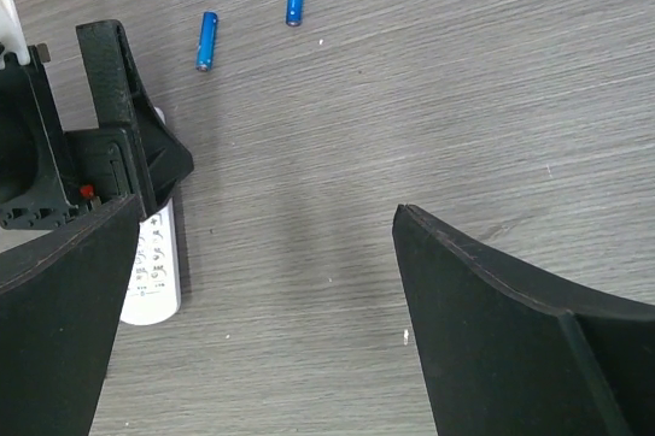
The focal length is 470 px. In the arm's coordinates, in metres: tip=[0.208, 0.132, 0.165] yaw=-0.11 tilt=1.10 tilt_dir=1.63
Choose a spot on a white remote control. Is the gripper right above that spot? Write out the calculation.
White remote control: at (152, 301)
Going straight down, the gripper lands at: (348, 233)
Offset right in the image ≈ -0.121 m
Offset up in the image ≈ -0.044 m
Image right, in the arm's axes = (cos(yaw), sin(yaw)) = (cos(-0.11), sin(-0.11)) = (0.994, -0.110)
Image up, in the arm's axes = (-sin(yaw), cos(yaw)) = (0.110, 0.994)
Move = offset right · image right + offset up · image up = -0.121 · (0.994, -0.110) + (-0.044) · (0.110, 0.994) = (-0.125, -0.030) m
Target = tip + move = (0.208, 0.132) + (-0.125, -0.030) = (0.083, 0.102) m
Distance to move = √((-0.125)² + (-0.030)²) = 0.129 m
Lined up (within 0.02 m)? 0.129 ≥ 0.02, so no
